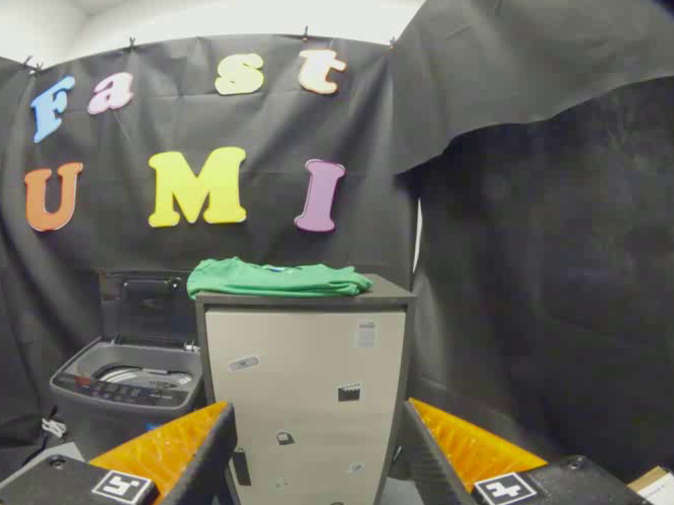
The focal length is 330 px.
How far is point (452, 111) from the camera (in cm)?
72.6
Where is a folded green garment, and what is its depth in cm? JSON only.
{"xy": [275, 277], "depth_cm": 57.5}
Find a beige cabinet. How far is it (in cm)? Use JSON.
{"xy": [306, 417], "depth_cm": 58.1}
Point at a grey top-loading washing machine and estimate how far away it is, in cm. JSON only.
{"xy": [125, 387], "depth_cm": 58.5}
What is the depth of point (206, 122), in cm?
100.9
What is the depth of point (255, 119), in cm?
105.2
